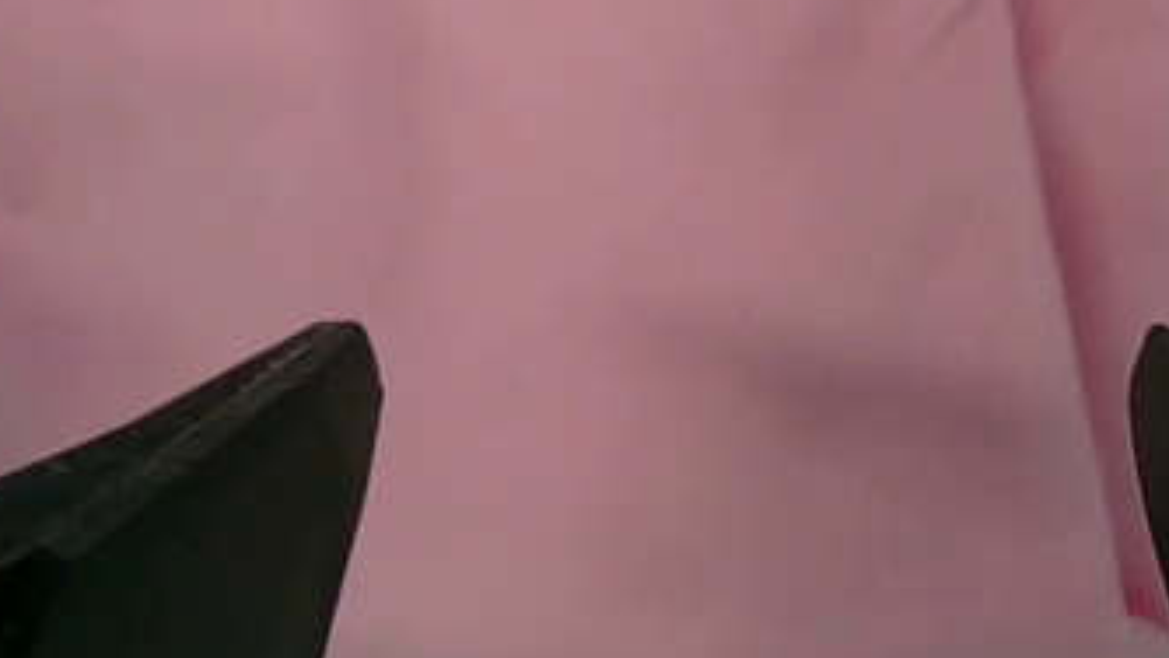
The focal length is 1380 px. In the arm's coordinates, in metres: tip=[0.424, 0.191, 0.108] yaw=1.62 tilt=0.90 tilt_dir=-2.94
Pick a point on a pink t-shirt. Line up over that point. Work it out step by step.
Pink t-shirt: at (694, 43)
Where the gripper would land: (857, 298)
Gap right in the image ≈ -0.029 m
Gap up in the image ≈ 0.045 m
Image right, in the arm's axes = (cos(yaw), sin(yaw)) = (cos(1.62), sin(1.62)) = (-0.049, 0.999)
Image up, in the arm's axes = (-sin(yaw), cos(yaw)) = (-0.999, -0.049)
Move = gap right × image right + gap up × image up = -0.029 × (-0.049, 0.999) + 0.045 × (-0.999, -0.049) = (-0.044, -0.031) m
Goal = tip + move = (0.424, 0.191) + (-0.044, -0.031) = (0.380, 0.160) m
Distance to move = √((-0.044)² + (-0.031)²) = 0.054 m
Already lined up (within 0.02 m)? 0.054 ≥ 0.02, so no
